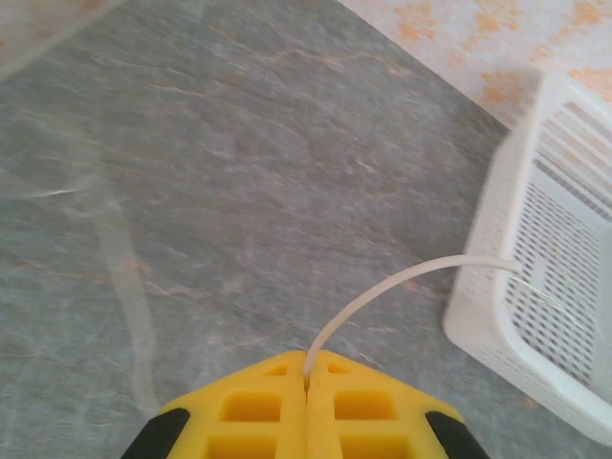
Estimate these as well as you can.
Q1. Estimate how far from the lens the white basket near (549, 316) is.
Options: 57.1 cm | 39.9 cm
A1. 39.9 cm

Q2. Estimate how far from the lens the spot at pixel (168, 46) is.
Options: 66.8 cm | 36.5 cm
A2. 36.5 cm

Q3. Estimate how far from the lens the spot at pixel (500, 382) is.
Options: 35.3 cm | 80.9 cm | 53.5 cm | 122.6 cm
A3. 35.3 cm

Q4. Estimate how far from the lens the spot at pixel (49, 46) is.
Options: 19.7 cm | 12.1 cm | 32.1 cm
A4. 32.1 cm

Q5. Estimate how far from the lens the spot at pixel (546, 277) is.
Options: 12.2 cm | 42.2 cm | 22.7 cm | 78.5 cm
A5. 42.2 cm

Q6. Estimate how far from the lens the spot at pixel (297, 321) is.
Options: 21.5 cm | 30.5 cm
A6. 30.5 cm

